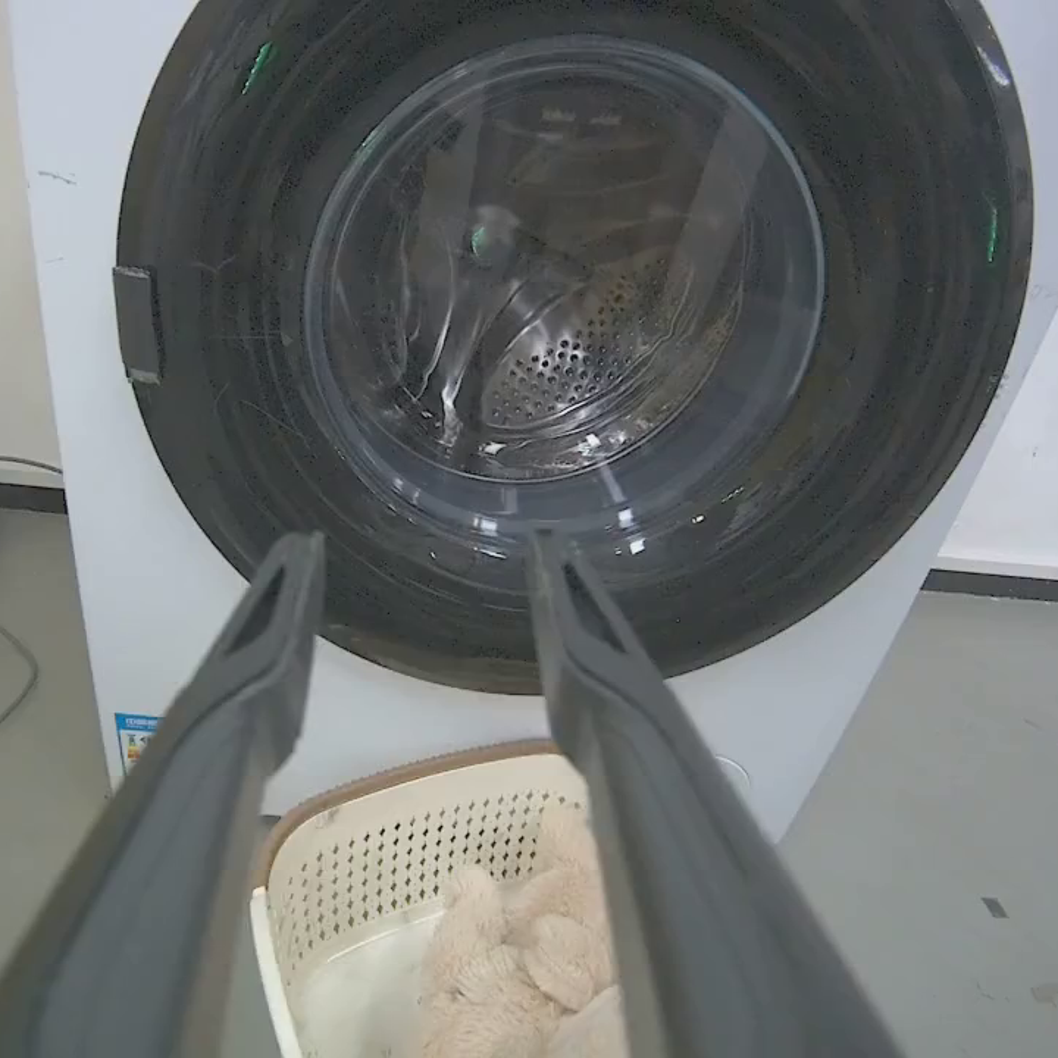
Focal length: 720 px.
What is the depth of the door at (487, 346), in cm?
40.3
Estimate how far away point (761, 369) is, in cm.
47.2
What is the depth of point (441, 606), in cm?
50.0
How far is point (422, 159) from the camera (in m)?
0.415
